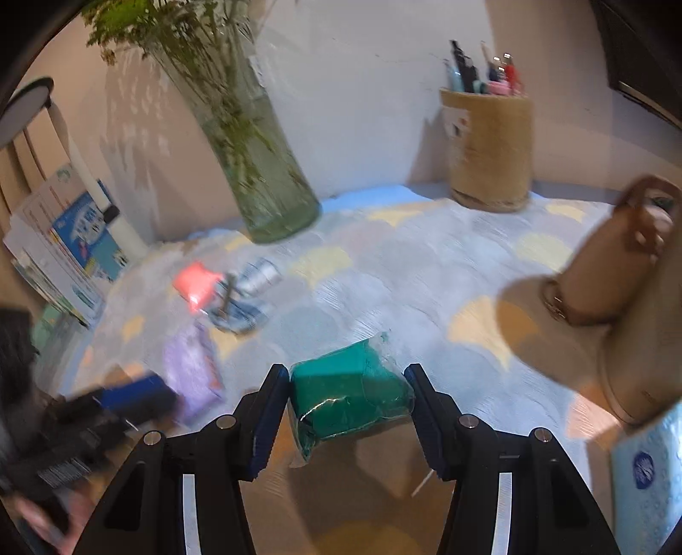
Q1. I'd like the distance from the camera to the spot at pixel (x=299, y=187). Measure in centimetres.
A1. ~27.3 cm.

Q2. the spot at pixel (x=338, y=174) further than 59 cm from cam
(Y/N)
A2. N.

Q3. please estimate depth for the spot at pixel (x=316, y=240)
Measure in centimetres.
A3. ~25.6 cm.

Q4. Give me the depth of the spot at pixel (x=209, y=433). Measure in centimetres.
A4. ~6.7 cm.

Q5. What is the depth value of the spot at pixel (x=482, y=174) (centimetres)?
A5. ~19.7 cm.

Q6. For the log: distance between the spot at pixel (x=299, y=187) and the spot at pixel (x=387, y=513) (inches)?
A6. ~11.8 in.

